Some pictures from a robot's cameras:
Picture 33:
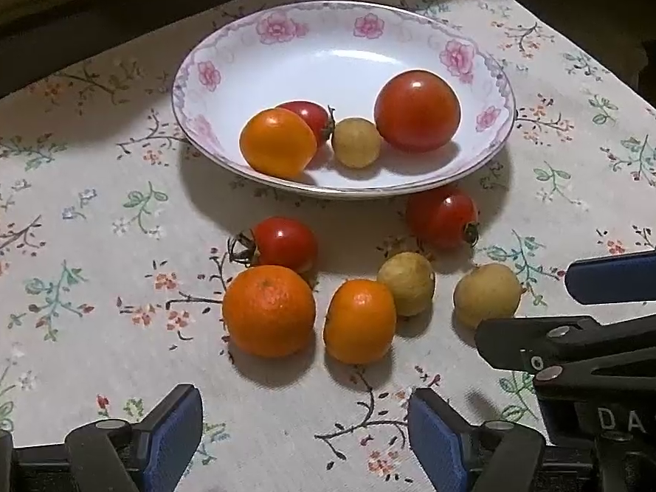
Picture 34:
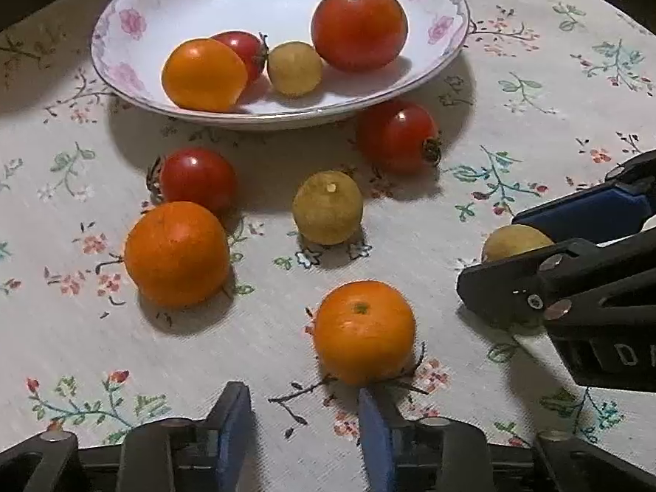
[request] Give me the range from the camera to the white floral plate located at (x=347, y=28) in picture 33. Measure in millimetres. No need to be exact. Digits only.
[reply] 338
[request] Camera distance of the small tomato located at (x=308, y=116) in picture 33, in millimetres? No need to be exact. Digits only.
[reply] 268
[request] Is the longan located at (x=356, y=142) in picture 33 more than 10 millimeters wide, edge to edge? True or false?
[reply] true
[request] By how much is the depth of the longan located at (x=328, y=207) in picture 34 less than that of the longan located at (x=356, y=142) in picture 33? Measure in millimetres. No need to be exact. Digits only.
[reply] 76
